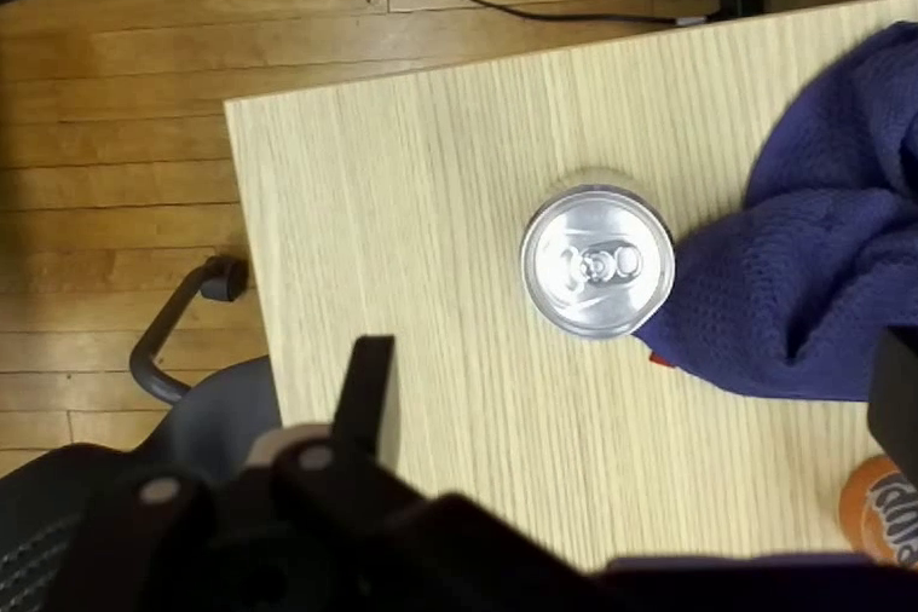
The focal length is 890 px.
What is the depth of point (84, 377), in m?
1.273
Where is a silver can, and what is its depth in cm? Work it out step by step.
Pixel: (599, 263)
Opposite edges: (542, 206), (651, 314)
Apparent size = sqrt((651 - 542)^2 + (314 - 206)^2) = 153 px
True size: about 5.6 cm
Depth = focal length * true size / apparent size = 890 * 5.6 / 153 = 32.6 cm
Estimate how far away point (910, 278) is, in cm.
34.9
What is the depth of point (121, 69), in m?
1.159
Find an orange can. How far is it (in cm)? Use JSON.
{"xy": [894, 529], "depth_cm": 37.9}
